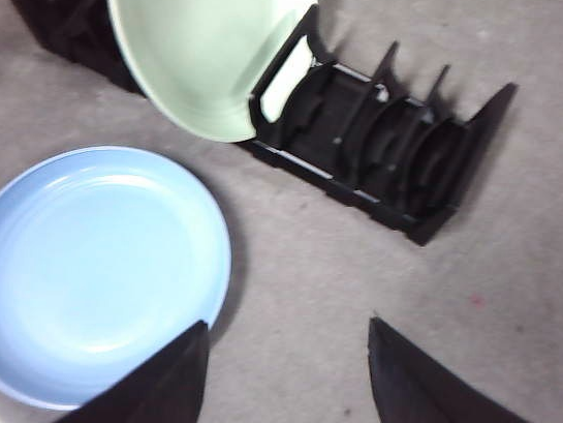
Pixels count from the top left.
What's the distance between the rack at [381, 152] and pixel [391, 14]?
16.8 centimeters
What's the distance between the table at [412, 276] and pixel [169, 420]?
31.3 centimeters
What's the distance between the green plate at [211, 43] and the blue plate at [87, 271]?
20.5 centimeters
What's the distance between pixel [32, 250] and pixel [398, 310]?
29.1 centimeters
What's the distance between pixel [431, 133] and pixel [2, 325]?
36.5 centimeters
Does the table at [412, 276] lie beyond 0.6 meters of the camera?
No
